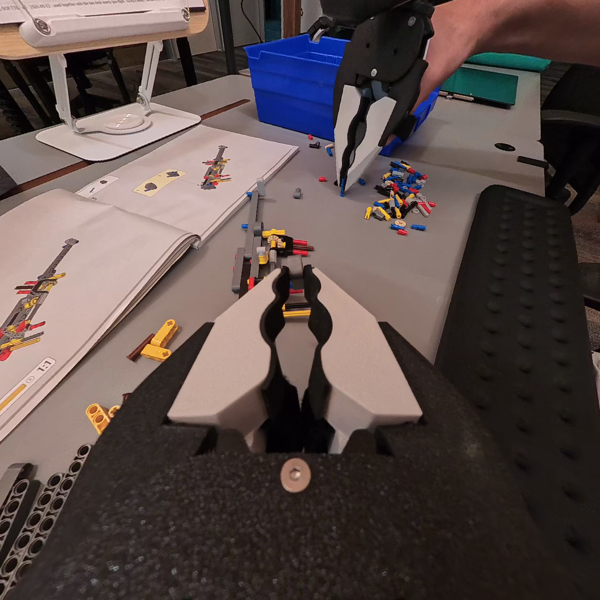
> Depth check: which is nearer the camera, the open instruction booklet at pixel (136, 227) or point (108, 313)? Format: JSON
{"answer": "point (108, 313)"}
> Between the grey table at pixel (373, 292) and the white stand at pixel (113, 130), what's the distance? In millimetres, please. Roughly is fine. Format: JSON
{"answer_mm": 502}
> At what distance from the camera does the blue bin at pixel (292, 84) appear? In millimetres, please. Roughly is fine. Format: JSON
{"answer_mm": 407}
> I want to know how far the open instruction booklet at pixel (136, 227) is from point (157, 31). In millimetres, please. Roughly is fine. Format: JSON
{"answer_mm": 303}
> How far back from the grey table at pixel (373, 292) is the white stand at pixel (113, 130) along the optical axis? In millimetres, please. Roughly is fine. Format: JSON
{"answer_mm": 180}
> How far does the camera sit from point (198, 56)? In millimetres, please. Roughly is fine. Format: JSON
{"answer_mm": 3603}
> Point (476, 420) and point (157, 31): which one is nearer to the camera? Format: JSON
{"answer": "point (476, 420)"}
